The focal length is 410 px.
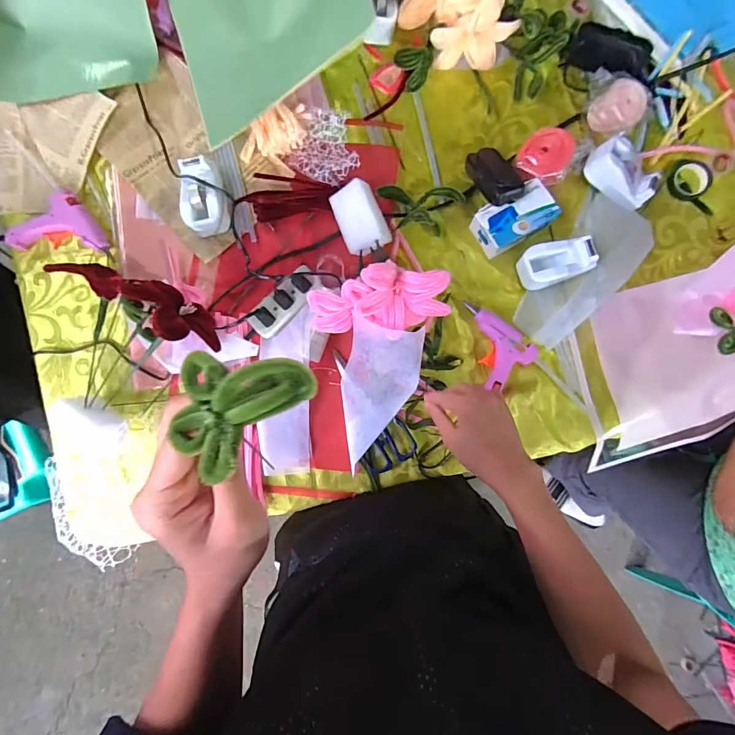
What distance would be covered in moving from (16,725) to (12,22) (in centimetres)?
173.3

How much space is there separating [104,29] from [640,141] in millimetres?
807

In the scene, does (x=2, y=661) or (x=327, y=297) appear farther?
(x=2, y=661)

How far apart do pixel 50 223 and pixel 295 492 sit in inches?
19.69

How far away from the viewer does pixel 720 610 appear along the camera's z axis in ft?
2.71

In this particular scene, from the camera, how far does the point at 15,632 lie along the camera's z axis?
1226 millimetres

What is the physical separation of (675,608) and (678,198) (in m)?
1.27

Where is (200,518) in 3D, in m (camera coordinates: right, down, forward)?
(-0.088, 0.080, 0.217)

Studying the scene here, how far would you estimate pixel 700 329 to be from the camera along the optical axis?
479 millimetres

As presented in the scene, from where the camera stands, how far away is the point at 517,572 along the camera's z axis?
392 millimetres

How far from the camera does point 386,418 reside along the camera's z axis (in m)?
0.54

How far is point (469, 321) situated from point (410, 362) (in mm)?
137

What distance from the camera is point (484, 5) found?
528mm

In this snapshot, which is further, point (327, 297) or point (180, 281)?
point (180, 281)

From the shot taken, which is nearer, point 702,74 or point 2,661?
point 702,74

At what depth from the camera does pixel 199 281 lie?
0.58 meters

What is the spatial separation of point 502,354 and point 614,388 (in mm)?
175

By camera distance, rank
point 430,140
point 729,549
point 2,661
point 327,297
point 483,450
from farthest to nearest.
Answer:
point 2,661 → point 729,549 → point 430,140 → point 327,297 → point 483,450

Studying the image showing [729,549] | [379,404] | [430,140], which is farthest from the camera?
[729,549]

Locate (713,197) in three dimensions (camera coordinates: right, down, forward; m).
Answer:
(0.524, -0.257, 0.619)

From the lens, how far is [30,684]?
47.43 inches

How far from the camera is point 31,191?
59.0 centimetres

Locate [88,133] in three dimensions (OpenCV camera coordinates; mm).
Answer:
(-388, -326, 569)
